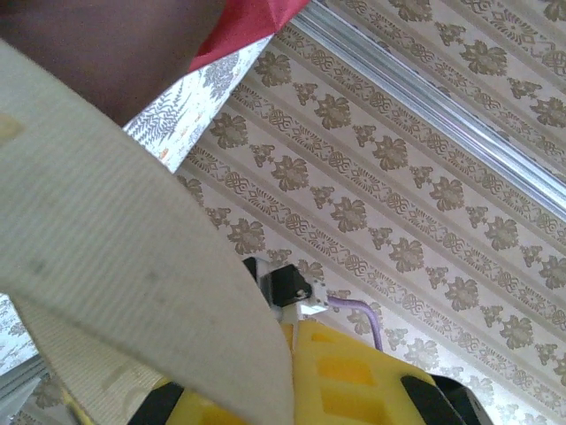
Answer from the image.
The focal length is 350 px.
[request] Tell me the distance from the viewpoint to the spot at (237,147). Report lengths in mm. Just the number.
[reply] 631
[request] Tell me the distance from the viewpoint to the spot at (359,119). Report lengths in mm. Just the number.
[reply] 646
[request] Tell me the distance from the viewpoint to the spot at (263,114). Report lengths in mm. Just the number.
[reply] 635
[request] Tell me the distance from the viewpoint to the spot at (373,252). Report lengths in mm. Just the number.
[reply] 647
